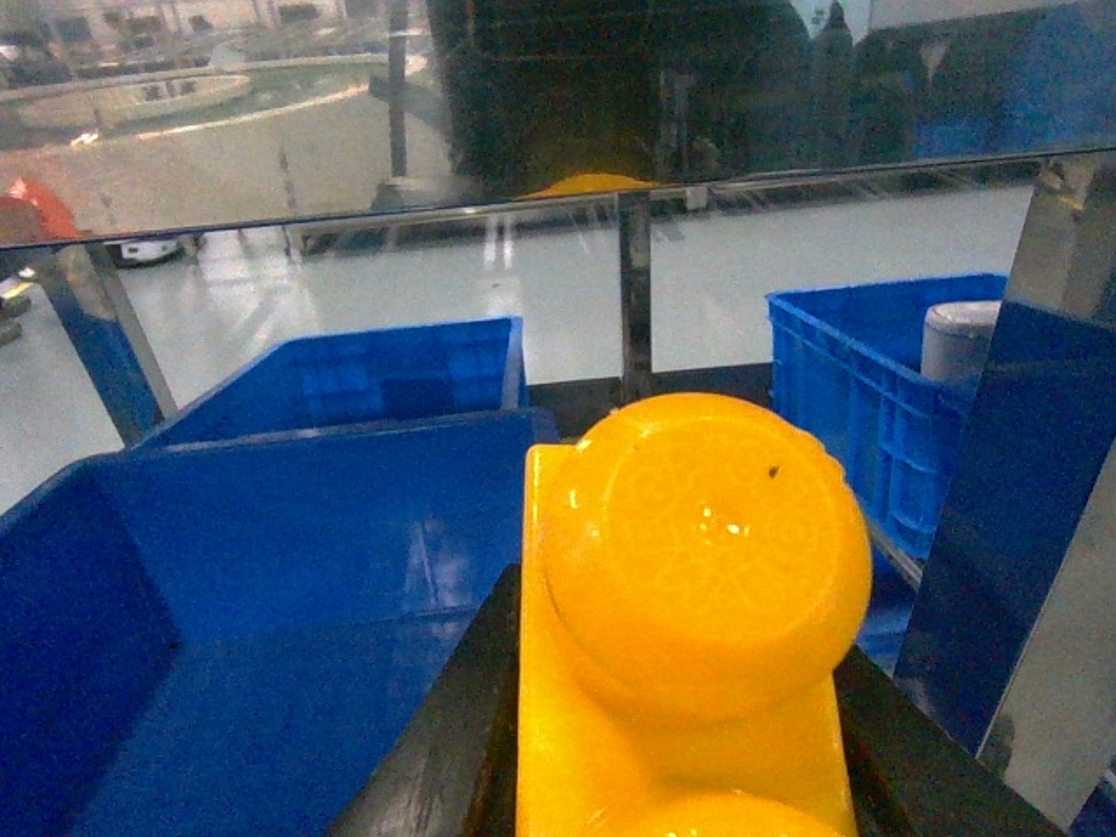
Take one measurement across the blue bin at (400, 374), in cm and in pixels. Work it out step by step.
True span ~ 33.3 cm
Edges: (206, 395), (522, 361)
Span in pixels = sqrt((522 - 206)**2 + (395 - 361)**2) = 318 px
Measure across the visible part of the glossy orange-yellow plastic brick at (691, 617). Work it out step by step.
True span ~ 3.2 cm
Edges: (521, 614), (859, 620)
Span in pixels = sqrt((859 - 521)**2 + (620 - 614)**2) = 338 px
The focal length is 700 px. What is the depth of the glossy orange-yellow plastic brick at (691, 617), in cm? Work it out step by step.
Depth = focal length * true span / span in pixels = 700 * 3.2 / 338 = 6.6 cm
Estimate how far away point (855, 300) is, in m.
0.959
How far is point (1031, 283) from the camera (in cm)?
14.0
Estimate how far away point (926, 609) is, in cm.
18.4
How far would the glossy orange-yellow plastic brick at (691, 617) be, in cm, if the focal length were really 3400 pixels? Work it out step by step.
Depth = focal length * true span / span in pixels = 3400 * 3.2 / 338 = 32.2 cm
